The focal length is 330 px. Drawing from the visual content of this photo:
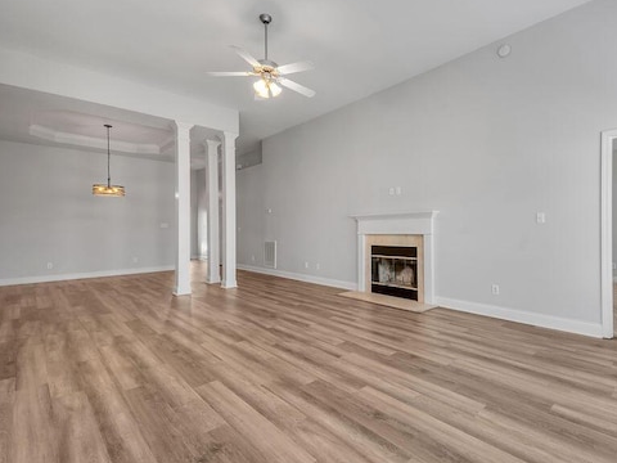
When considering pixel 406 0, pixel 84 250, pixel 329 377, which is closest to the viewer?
pixel 329 377

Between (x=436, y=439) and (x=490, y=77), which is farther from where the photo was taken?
(x=490, y=77)

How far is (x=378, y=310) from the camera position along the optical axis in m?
4.47

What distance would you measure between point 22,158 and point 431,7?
28.7 ft

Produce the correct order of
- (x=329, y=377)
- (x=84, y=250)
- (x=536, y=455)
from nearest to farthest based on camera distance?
(x=536, y=455) < (x=329, y=377) < (x=84, y=250)

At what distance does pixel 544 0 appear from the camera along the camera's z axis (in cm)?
314

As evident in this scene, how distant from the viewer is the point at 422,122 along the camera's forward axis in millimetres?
4805

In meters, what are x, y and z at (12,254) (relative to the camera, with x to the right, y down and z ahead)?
(-6.14, 0.48, 7.72)

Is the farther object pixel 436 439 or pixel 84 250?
pixel 84 250

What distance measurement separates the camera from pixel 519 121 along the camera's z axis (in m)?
3.70

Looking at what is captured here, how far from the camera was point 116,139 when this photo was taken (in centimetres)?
835

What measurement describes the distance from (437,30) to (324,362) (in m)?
3.88

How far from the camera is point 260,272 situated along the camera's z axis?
8.71 m

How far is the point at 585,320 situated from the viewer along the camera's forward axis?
3.16 meters

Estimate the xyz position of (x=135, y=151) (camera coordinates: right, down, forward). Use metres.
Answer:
(-4.15, -1.97, 8.65)

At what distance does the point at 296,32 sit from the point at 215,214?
4615 millimetres

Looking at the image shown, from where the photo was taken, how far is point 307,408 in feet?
6.74

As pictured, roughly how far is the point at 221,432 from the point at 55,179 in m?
8.56

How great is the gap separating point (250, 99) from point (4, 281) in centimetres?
643

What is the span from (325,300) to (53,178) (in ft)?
23.3

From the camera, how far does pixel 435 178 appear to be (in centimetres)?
465

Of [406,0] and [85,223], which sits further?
[85,223]

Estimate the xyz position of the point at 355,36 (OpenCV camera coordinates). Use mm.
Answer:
(599, -2369, 3960)
